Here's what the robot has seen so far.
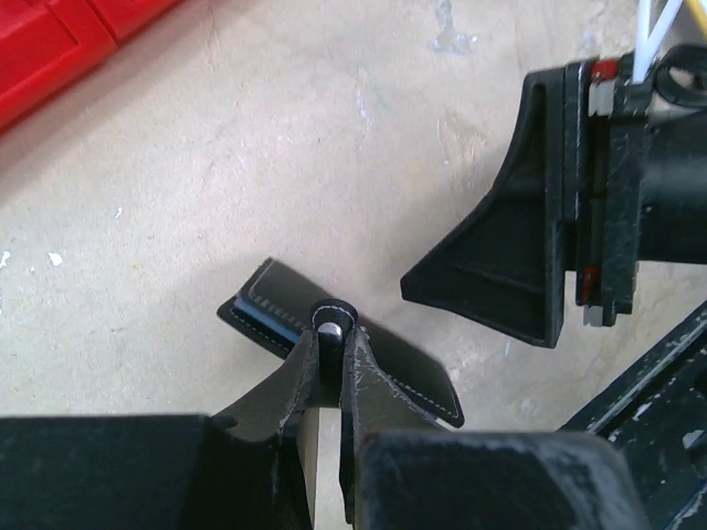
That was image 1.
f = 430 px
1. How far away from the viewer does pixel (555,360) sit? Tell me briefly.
Pixel (555,360) sits about 268 millimetres away.
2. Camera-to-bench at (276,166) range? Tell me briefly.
Somewhere near 245 millimetres.
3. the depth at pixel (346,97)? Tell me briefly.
Somewhere near 262 millimetres.
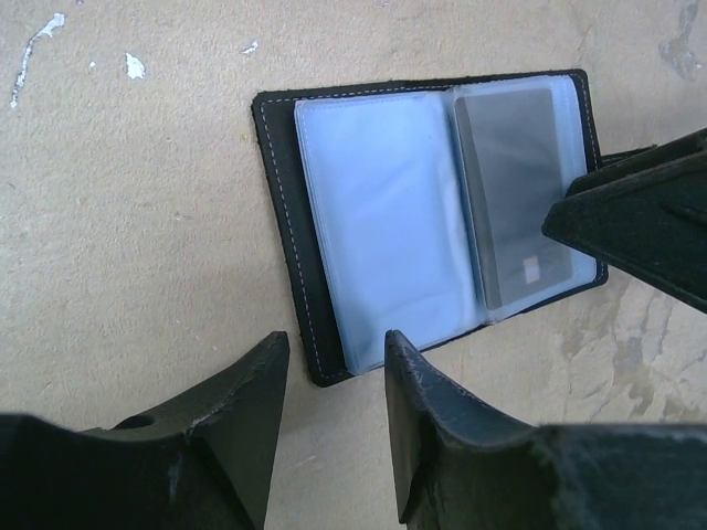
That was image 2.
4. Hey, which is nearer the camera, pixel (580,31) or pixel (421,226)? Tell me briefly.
That's pixel (421,226).
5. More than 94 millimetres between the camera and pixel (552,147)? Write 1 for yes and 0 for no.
1
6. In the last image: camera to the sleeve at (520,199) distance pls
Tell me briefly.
Somewhere near 176 millimetres.
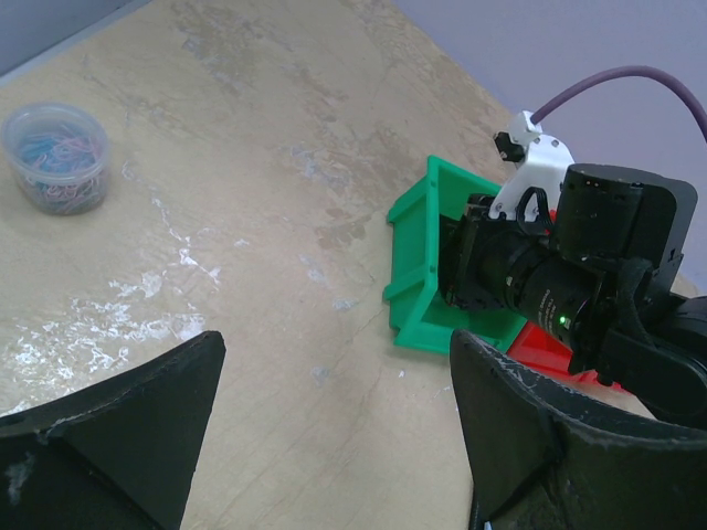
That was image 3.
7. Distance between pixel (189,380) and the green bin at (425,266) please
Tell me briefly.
Estimated: 276 millimetres.
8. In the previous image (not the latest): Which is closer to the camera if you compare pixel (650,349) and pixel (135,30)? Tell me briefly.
Pixel (135,30) is closer.
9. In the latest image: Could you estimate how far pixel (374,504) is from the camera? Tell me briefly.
About 353 millimetres from the camera.
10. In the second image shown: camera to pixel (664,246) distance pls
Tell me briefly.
Approximately 134 millimetres.
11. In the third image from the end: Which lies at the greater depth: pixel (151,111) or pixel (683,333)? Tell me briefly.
The farther one is pixel (683,333).
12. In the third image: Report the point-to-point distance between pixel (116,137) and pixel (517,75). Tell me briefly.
That's roughly 546 millimetres.
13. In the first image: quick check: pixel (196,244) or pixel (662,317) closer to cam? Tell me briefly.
Pretty sure it's pixel (196,244).
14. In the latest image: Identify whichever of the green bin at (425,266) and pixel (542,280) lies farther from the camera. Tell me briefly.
The green bin at (425,266) is the farther one.
